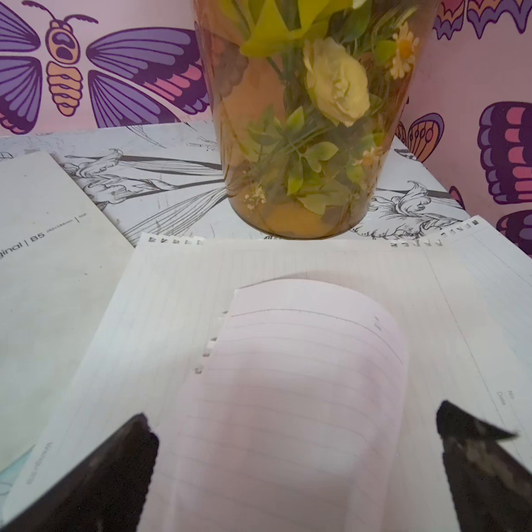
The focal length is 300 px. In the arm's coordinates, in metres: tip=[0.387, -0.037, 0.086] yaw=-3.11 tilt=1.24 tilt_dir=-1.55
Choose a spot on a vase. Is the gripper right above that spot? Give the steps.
Vase: pixel (310, 65)
Spot straight below the gripper: (291, 483)
Error right in the image ≈ 0.005 m
Error up in the image ≈ 0.155 m
Image right, in the arm's axes = (cos(yaw), sin(yaw)) = (cos(-3.11), sin(-3.11)) = (-1.000, -0.032)
Image up, in the arm's axes = (-sin(yaw), cos(yaw)) = (0.032, -1.000)
Move = error right × image right + error up × image up = 0.005 × (-1.000, -0.032) + 0.155 × (0.032, -1.000) = (0.000, -0.155) m
New position = tip + move = (0.387, -0.037) + (0.000, -0.155) = (0.387, -0.192) m
Length of the move = √(0.000² + (-0.155)²) = 0.155 m
Lined up (within 0.02 m)? 0.155 ≥ 0.02, so no
